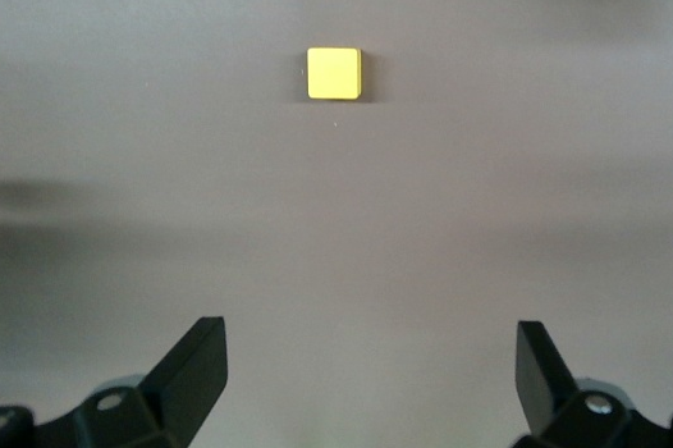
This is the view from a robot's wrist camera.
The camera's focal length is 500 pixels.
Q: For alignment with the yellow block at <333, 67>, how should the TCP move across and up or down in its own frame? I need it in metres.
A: The gripper should go 0.062 metres to the left and 0.106 metres up.
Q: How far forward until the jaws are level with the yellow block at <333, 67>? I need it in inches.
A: The yellow block at <333, 67>: 13.7 inches.
